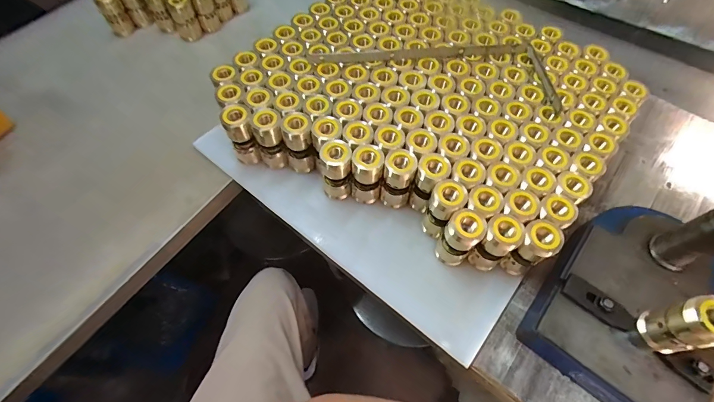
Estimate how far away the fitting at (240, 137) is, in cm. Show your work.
Edges: (232, 104), (247, 164)
Real size ≈ 9.1 cm
Apparent size = √((247 − 232)² + (164 − 104)²) = 62 px
Focal length ≈ 350 px
Distance from the camera = focal length × real size / apparent size = 350 × 9.1 / 62 = 51.4 cm
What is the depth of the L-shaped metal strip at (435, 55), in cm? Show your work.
Edges: (307, 55), (562, 107)
Real size ≈ 39.2 cm
Apparent size = √((562 − 307)² + (107 − 55)²) = 260 px
Distance from the camera = focal length × real size / apparent size = 350 × 39.2 / 260 = 52.8 cm
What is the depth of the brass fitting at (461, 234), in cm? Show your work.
Edges: (476, 213), (443, 262)
Real size ≈ 7.4 cm
Apparent size = √((476 − 443)² + (262 − 213)²) = 59 px
Distance from the camera = focal length × real size / apparent size = 350 × 7.4 / 59 = 43.9 cm
